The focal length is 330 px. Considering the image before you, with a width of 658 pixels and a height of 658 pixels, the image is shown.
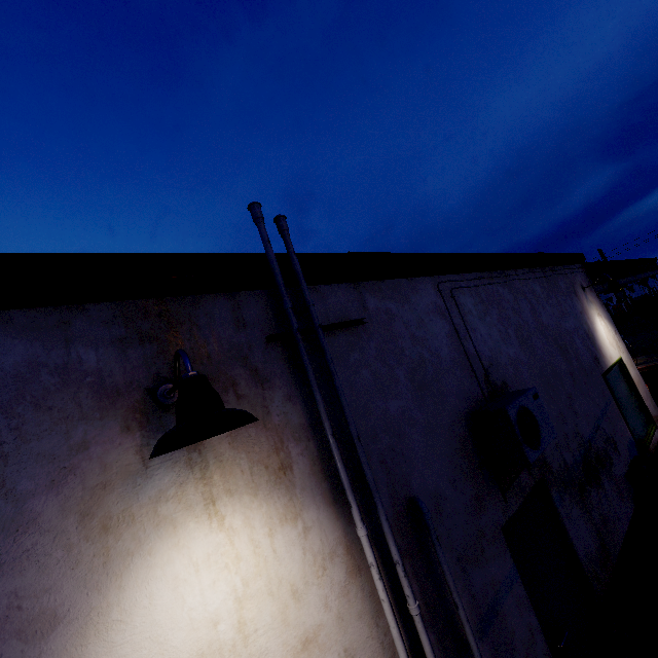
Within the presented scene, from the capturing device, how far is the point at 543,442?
325 cm

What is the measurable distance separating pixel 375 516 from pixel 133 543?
1539 mm

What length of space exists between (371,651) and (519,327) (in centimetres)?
429

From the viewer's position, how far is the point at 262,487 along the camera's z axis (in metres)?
1.99

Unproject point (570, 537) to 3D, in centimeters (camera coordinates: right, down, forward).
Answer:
(271, 234, 370)

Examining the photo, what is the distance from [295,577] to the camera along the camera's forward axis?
6.32ft

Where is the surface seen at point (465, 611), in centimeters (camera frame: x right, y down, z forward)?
(99, 204, 238)

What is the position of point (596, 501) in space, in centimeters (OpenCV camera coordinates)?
(354, 228, 435)

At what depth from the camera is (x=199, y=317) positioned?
214 cm

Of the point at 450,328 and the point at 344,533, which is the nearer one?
the point at 344,533

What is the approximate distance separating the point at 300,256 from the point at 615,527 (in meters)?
5.46

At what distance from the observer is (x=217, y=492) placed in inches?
72.7

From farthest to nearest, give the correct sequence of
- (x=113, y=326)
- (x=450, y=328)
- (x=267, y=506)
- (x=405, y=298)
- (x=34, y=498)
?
(x=450, y=328)
(x=405, y=298)
(x=267, y=506)
(x=113, y=326)
(x=34, y=498)

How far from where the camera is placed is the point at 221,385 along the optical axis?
2066 millimetres

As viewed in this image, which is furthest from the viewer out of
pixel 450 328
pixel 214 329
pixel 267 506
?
pixel 450 328

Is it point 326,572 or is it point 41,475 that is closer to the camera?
point 41,475

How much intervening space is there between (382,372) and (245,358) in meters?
1.27

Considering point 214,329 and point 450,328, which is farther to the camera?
point 450,328

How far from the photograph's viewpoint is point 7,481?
55.4 inches

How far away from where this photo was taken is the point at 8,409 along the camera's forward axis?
148 centimetres

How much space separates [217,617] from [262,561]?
31 centimetres

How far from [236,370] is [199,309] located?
47cm

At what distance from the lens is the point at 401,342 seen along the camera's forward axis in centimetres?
320
